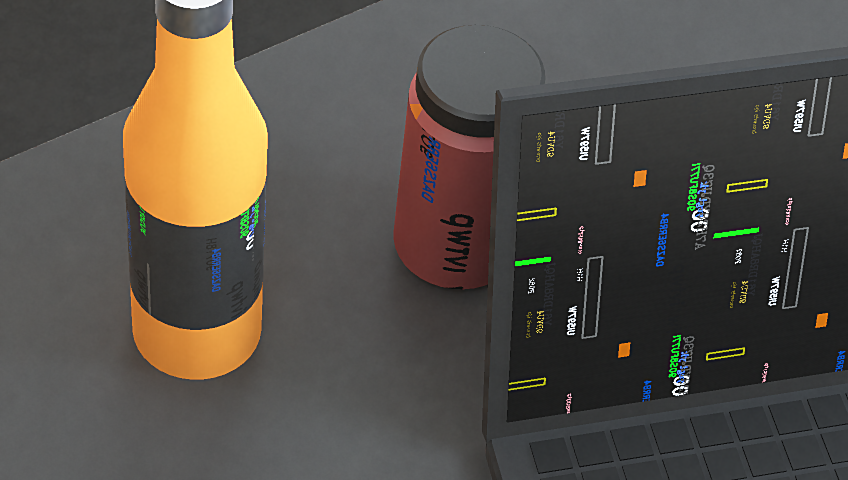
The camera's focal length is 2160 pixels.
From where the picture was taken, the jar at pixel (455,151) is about 37 inches away.
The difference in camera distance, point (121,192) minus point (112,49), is -38 inches.
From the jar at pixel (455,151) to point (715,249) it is 5 inches.
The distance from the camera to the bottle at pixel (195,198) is 35 inches.
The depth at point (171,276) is 37 inches.
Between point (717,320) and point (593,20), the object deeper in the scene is point (593,20).
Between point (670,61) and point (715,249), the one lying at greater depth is point (670,61).
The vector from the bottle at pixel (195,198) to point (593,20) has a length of 13 inches.
